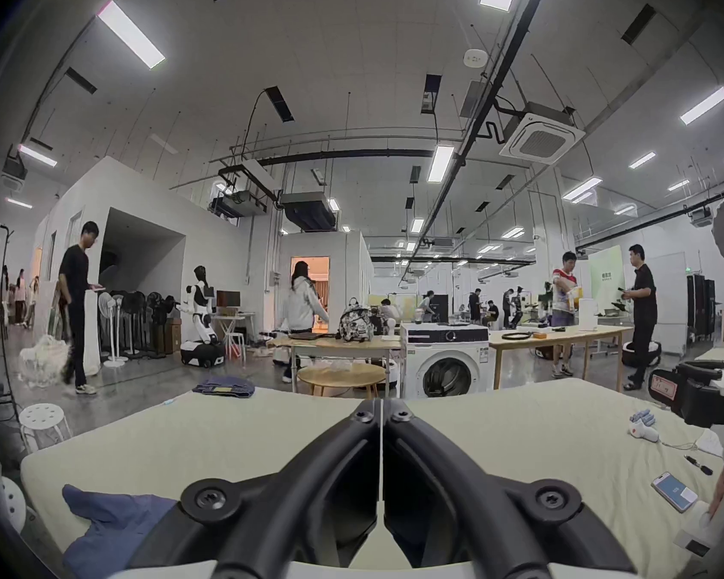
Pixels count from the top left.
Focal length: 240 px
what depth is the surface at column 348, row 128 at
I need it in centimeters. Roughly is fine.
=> 517 cm.
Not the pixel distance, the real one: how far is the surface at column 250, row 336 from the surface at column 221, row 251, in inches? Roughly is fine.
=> 87 in.
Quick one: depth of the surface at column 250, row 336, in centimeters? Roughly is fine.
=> 571 cm.
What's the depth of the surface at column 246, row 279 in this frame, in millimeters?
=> 6105 mm.
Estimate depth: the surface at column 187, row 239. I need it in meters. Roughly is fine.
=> 4.24 m.
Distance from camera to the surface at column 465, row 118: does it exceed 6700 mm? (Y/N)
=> N.
